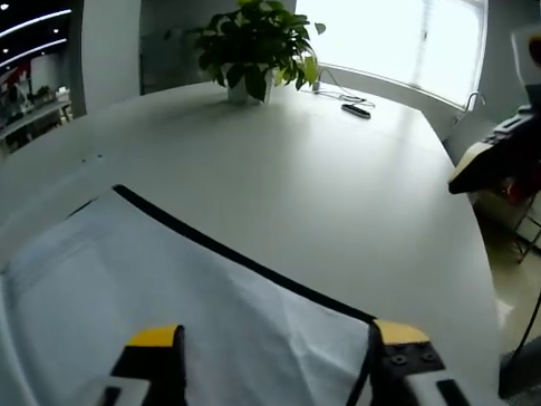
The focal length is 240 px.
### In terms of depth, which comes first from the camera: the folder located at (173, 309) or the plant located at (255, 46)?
the folder

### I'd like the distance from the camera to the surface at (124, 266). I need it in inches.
about 6.0 inches

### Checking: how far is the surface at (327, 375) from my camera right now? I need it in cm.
about 9.7 centimetres

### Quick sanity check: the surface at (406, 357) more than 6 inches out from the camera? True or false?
false

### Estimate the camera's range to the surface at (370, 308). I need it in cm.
about 14.7 centimetres

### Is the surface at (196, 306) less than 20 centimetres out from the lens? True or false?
true

